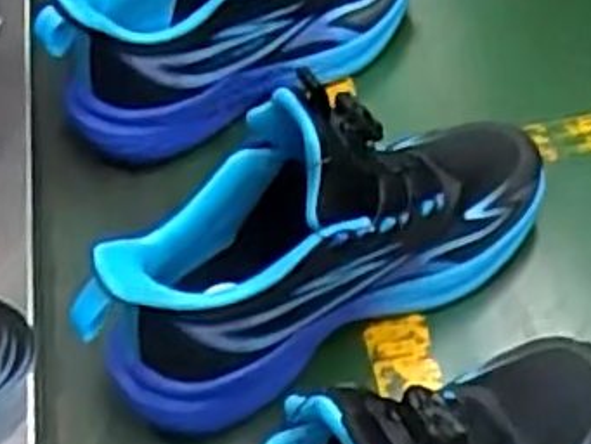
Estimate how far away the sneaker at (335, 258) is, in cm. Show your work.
Edge pixels: (108, 370), (530, 137)
Actual size across the line of sight ≈ 23.2 cm
Size in the image = √((530 - 108)² + (370 - 137)²) = 482 px
Focal length ≈ 1050 px
Distance = focal length × actual size / size in the image = 1050 × 23.2 / 482 = 50.5 cm
